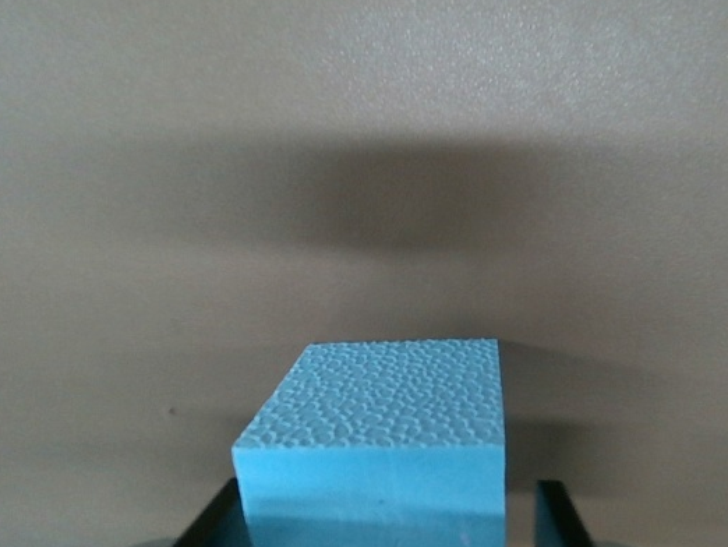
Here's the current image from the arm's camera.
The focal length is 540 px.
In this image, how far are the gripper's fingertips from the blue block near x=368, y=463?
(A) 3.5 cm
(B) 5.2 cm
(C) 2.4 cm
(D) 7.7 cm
B
